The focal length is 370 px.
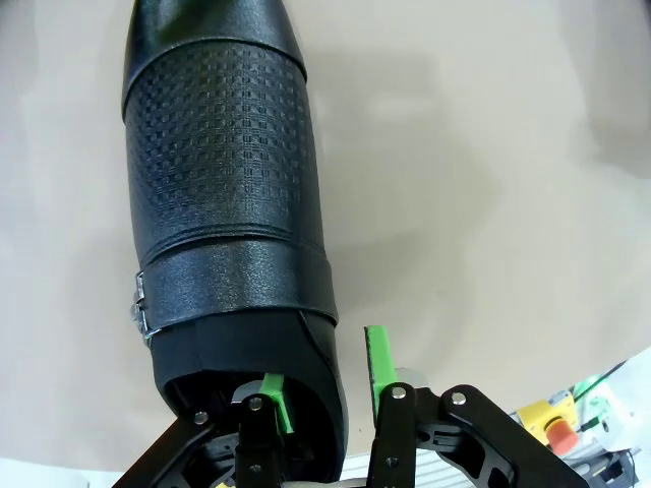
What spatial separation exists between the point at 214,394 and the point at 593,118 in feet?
0.798

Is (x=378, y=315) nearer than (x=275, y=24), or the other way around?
(x=275, y=24)

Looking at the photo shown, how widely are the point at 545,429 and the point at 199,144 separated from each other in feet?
1.622

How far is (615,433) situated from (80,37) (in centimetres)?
72.1

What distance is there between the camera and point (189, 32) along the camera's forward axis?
11.4cm

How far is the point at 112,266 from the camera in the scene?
0.191 m

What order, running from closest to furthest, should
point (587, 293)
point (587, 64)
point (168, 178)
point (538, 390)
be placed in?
point (168, 178)
point (587, 64)
point (587, 293)
point (538, 390)

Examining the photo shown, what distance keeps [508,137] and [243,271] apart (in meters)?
0.154

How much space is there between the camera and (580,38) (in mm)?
153

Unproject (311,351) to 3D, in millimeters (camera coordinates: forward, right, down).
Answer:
(113, -6, 32)

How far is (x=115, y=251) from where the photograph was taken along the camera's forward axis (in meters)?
0.188

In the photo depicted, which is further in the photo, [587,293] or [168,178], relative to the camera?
[587,293]

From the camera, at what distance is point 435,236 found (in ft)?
0.639

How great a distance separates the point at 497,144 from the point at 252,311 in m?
0.151

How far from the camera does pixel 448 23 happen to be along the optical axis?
0.153m

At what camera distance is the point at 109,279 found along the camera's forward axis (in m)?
0.194

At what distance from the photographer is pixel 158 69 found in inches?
4.55

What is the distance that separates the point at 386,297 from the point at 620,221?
0.175 meters

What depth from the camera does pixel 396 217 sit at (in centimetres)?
19.0

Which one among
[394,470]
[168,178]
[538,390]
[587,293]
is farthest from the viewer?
[538,390]

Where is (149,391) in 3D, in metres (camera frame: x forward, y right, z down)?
(0.227, -0.128, 0.100)

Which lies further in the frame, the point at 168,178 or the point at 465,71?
the point at 465,71

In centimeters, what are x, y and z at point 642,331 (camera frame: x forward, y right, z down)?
(23.9, 28.0, 7.3)
